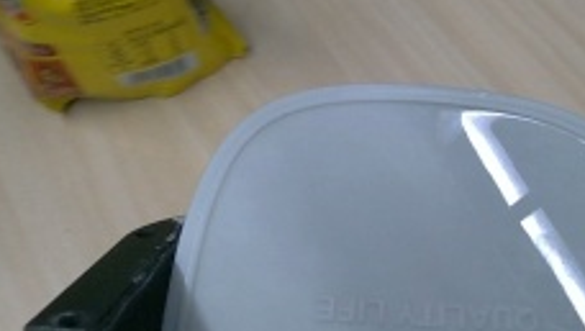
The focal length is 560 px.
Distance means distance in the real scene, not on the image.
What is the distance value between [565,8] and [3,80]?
11.02 inches

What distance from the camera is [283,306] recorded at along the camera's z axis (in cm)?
8.0

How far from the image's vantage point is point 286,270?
3.21 inches

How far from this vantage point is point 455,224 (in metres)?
0.08

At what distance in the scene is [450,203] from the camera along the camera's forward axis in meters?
0.08

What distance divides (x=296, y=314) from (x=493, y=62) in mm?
220

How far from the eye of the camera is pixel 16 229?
24.5cm

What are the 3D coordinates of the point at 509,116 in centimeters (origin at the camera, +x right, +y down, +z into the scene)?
(3.4, -0.8, 8.5)

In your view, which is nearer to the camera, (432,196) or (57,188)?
(432,196)

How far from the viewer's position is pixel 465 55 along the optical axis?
268mm

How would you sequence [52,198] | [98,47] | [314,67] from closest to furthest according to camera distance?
1. [98,47]
2. [52,198]
3. [314,67]

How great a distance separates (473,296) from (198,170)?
18.6cm

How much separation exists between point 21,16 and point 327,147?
17.0 cm

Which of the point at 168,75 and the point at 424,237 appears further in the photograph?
the point at 168,75

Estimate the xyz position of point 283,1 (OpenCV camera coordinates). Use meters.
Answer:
(-0.004, -0.084, 0.295)

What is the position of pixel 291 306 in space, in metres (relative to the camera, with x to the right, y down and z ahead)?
(0.000, 0.020, 0.080)

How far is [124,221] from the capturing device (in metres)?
0.24

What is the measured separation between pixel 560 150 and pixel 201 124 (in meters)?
0.20

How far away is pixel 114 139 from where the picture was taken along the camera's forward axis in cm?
26.2

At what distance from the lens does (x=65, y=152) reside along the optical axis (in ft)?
0.86

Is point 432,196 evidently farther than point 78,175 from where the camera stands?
No

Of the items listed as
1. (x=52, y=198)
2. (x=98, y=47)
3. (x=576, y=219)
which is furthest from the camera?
(x=52, y=198)

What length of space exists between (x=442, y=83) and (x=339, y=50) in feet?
0.17
